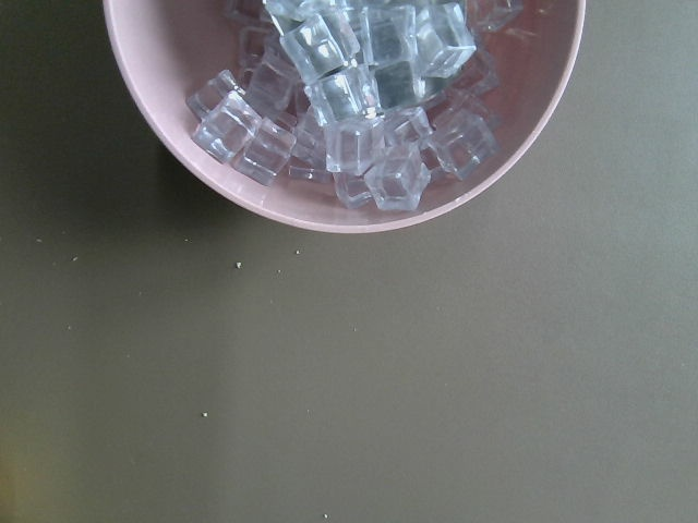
Which lies at a shorter distance from the camera: the spot at pixel (408, 344) or the pink ice bowl at (326, 214)?
pink ice bowl at (326, 214)
Determine whether the spot at pixel (603, 488) is located at a distance greater than 45cm from the camera. True or false?
False
Say the depth of the spot at pixel (329, 159). Report lengths in cm. Leave out the unit.
24.0
Of the spot at pixel (394, 256) and the spot at pixel (479, 137), which has the smaller depth?
spot at pixel (479, 137)
